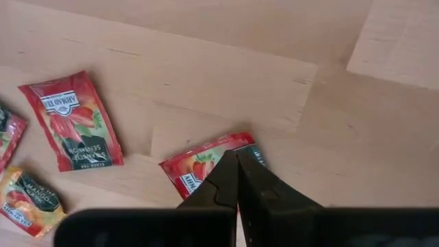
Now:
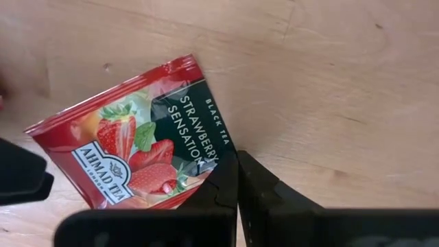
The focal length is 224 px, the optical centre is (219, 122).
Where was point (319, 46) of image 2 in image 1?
[318, 135]
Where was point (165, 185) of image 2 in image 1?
hidden
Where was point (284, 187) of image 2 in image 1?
on the gripper
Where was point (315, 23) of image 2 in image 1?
[315, 123]
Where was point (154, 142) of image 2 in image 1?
hidden
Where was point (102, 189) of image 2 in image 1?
hidden
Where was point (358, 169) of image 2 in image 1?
[346, 204]
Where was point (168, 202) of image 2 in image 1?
hidden
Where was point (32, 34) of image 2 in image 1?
[147, 122]
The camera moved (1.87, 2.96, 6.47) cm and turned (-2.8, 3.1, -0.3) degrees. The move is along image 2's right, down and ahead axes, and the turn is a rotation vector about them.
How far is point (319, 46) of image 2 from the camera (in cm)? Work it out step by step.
Same point in image 1: (318, 135)
Lens distortion: small
With the camera's turn undone = (318, 135) rotated by (2.8, -3.1, 0.3) degrees = (304, 124)
Shift in y = 124 - 46 = 78 px
Pixels from centre = 124 - 122 = 2 px
Depth = (focal length · move down - pixels from centre · move ahead) / shift = (224 · 2.96 - 2 · 6.47) / 78 = (663.04 - 12.94) / 78 = 650.1 / 78 = 8.3 cm
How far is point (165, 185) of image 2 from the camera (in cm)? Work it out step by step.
Same point in image 1: hidden, so can't triangulate
Depth ≈ 10.4 cm
